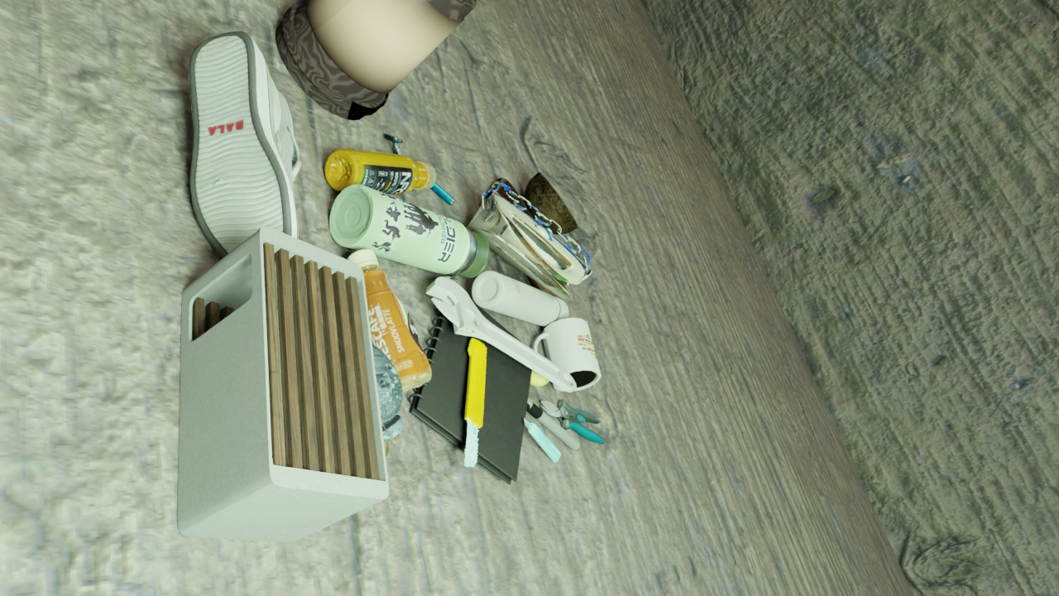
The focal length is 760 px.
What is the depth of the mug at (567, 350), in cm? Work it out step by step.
Edge pixels: (556, 320), (575, 390)
Actual size across the view ≈ 11.1 cm
Size in pixels = sqrt((575 - 556)^2 + (390 - 320)^2) = 73 px
Depth = focal length * actual size / size in pixels = 760 * 11.1 / 73 = 115.6 cm
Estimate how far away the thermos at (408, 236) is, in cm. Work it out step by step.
Edge pixels: (330, 208), (487, 261)
Actual size across the view ≈ 21.2 cm
Size in pixels = sqrt((487 - 330)^2 + (261 - 208)^2) = 166 px
Depth = focal length * actual size / size in pixels = 760 * 21.2 / 166 = 97.1 cm
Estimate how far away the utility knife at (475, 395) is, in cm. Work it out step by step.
Edge pixels: (478, 339), (471, 467)
Actual size across the view ≈ 15.4 cm
Size in pixels = sqrt((478 - 471)^2 + (467 - 339)^2) = 128 px
Depth = focal length * actual size / size in pixels = 760 * 15.4 / 128 = 91.4 cm
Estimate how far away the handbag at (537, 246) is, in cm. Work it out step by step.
Edge pixels: (482, 195), (583, 281)
Actual size across the view ≈ 19.3 cm
Size in pixels = sqrt((583 - 482)^2 + (281 - 195)^2) = 133 px
Depth = focal length * actual size / size in pixels = 760 * 19.3 / 133 = 110.3 cm
